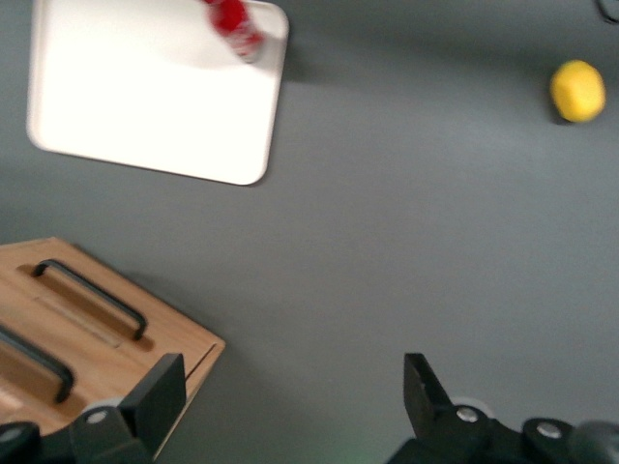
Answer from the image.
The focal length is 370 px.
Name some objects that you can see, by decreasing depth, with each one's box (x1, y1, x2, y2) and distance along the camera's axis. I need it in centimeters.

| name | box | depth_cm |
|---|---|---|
| white tray | [28, 0, 288, 185] | 57.4 |
| yellow lemon | [550, 60, 605, 122] | 50.5 |
| wooden drawer box | [0, 238, 224, 434] | 46.6 |
| red bottle | [203, 0, 264, 62] | 43.3 |

